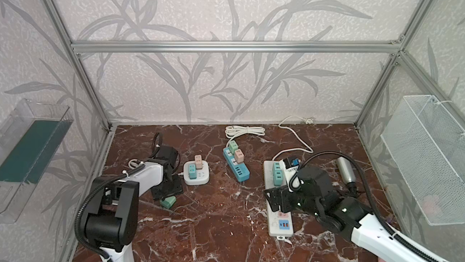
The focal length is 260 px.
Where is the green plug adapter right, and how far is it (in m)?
(233, 146), 1.070 m
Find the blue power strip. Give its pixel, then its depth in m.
(239, 171), 1.048 m
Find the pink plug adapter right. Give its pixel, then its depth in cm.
(239, 155), 103.8 cm
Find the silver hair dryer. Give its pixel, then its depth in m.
(346, 171), 1.043 m
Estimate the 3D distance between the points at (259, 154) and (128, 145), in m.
0.577
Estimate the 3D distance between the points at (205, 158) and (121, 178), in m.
0.565
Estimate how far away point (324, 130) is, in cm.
123.5
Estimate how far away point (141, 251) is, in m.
0.877
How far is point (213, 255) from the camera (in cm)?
86.7
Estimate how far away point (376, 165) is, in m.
1.160
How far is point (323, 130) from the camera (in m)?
1.233
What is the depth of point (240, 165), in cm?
105.9
